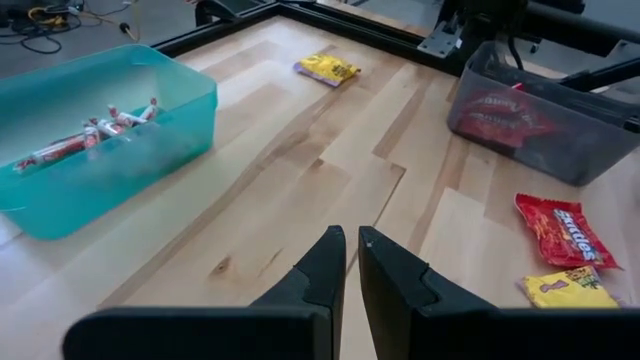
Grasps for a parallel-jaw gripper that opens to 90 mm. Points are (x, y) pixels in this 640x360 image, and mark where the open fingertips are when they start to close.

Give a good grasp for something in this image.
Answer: [[290, 65], [344, 86]]

